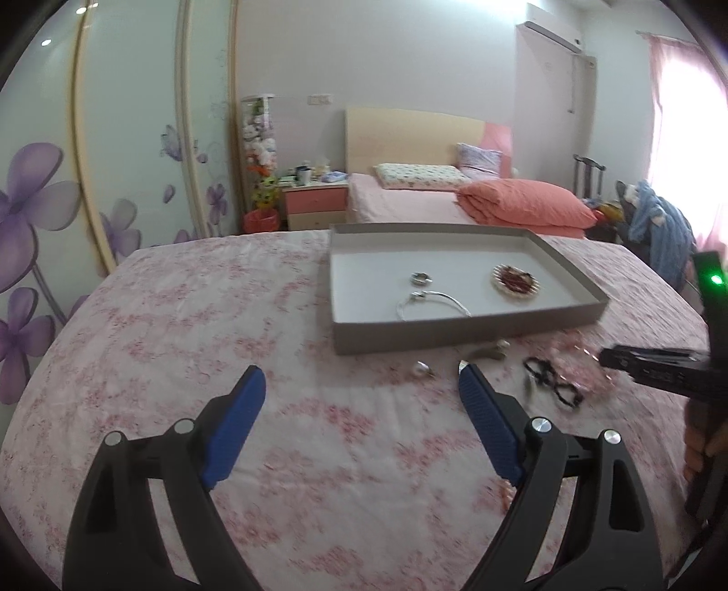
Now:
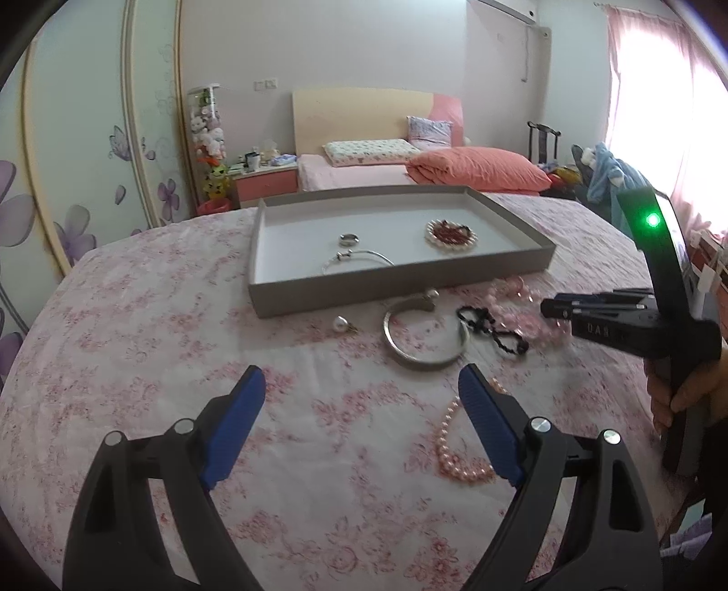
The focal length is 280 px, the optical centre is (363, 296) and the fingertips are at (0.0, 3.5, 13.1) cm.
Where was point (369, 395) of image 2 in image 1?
[446, 440]
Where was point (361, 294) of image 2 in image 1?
[438, 340]
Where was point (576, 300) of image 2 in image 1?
[633, 351]
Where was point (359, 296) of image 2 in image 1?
[436, 341]
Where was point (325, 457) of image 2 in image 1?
[403, 497]
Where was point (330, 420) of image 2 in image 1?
[410, 462]
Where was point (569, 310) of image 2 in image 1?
[629, 359]
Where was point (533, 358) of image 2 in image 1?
[584, 409]
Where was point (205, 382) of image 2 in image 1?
[281, 416]
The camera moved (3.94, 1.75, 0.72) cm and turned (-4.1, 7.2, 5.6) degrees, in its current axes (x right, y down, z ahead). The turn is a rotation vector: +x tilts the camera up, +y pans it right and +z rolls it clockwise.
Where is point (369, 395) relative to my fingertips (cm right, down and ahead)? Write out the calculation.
Same point in image 1: (446, 440)
Lens distortion: too large to triangulate
Depth ≈ 17.2 cm
Right of the camera ≈ 0.4 cm
Down from the camera ≈ 6.3 cm
Offset = (right, down, depth) − fingertips = (0.4, 6.3, 17.2) − (0.0, 3.5, 13.1) = (0.4, 2.8, 4.1) cm
Between the fingers? no
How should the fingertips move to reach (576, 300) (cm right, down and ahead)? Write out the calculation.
Same point in image 1: (633, 351)
Lens distortion: too large to triangulate
Depth ≈ 18.8 cm
Right of the camera ≈ 18.2 cm
Down from the camera ≈ 0.4 cm
Offset = (right, down, depth) − fingertips = (18.2, 0.4, 18.8) − (0.0, 3.5, 13.1) = (18.2, -3.1, 5.7) cm
Between the fingers? no
